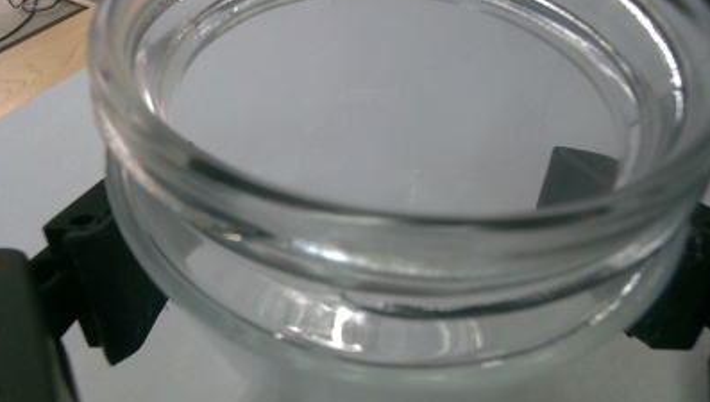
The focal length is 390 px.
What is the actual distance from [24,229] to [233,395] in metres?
0.139

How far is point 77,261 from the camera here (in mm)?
68

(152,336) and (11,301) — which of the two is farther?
(152,336)

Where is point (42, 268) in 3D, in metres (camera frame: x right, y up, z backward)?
(-0.057, -0.012, -0.069)

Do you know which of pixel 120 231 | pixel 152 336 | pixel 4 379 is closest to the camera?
pixel 4 379

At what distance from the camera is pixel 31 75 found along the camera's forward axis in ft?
0.922

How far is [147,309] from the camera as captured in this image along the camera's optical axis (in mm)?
78

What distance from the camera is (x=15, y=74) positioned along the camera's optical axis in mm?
280

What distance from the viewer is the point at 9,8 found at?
4.180 feet

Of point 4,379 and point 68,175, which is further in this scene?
point 68,175

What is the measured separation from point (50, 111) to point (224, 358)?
200mm

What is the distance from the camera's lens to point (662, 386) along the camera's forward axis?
6.43 inches

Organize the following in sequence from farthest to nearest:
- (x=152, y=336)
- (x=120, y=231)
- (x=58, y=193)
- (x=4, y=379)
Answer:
(x=58, y=193) → (x=152, y=336) → (x=120, y=231) → (x=4, y=379)

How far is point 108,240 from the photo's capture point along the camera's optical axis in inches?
2.75

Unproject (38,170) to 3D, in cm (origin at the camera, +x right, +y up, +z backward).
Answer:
(-17.7, 1.7, -21.0)

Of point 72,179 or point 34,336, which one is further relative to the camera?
point 72,179

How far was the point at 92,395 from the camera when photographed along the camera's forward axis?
14.9 centimetres

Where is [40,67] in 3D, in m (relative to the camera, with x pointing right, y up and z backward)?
(-0.240, 0.102, -0.288)

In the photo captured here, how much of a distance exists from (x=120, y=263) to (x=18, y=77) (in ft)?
1.009

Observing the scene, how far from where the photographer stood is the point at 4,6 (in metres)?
1.278

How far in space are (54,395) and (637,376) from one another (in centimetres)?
20.2

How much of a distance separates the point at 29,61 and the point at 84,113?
0.353ft

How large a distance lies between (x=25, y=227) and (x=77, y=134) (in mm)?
66
